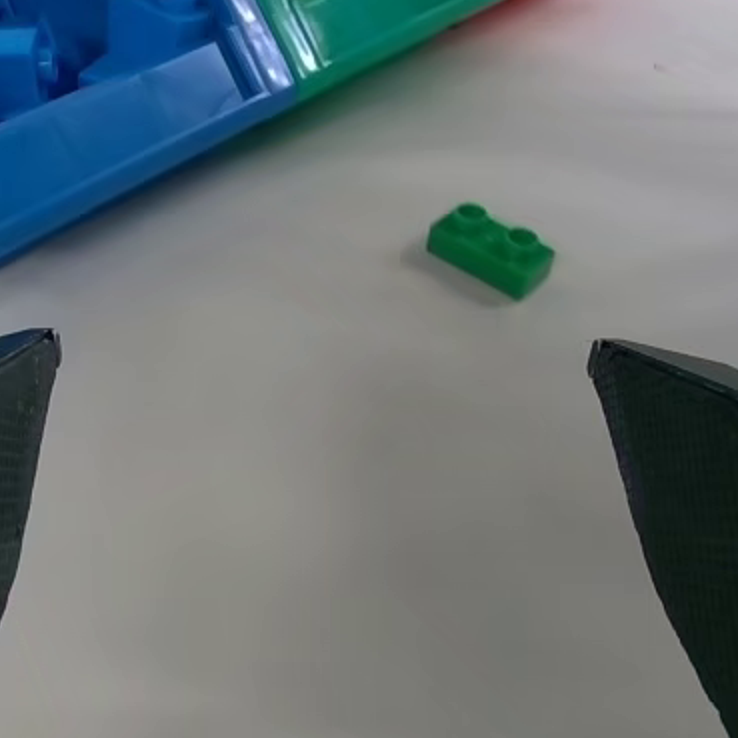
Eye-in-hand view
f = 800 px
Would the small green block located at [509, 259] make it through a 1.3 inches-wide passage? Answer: yes
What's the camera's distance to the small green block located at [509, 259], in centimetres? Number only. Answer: 21.0
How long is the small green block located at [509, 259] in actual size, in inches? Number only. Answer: 1.3
